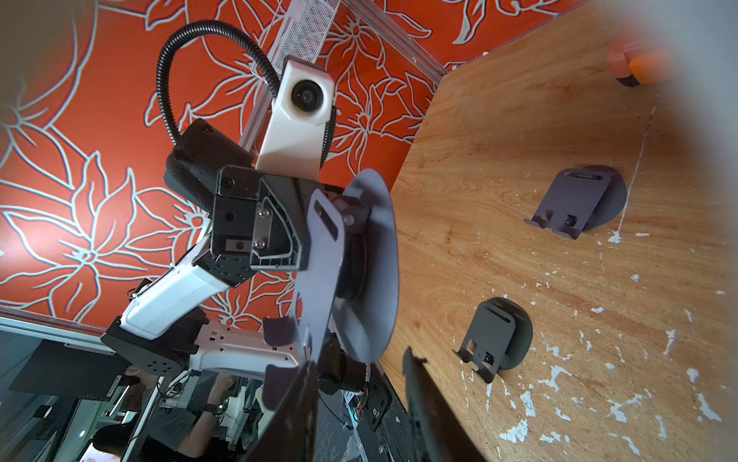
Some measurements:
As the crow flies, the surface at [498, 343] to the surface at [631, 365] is 0.12 metres.
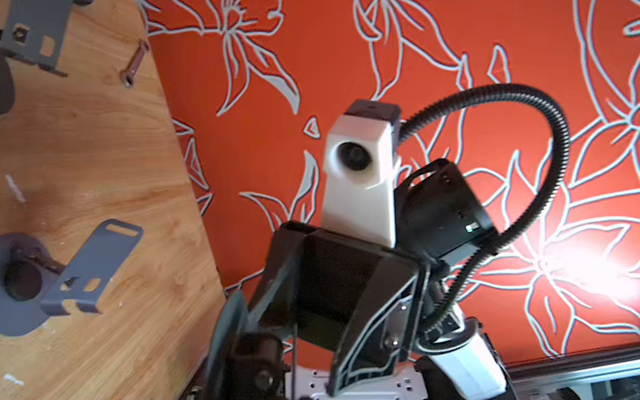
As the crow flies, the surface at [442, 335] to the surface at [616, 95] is 0.61 metres.
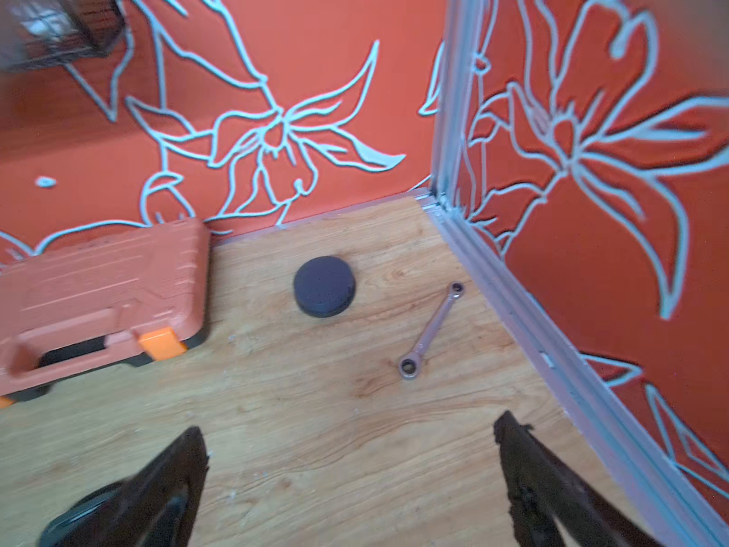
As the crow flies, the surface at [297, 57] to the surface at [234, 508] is 0.48 metres.
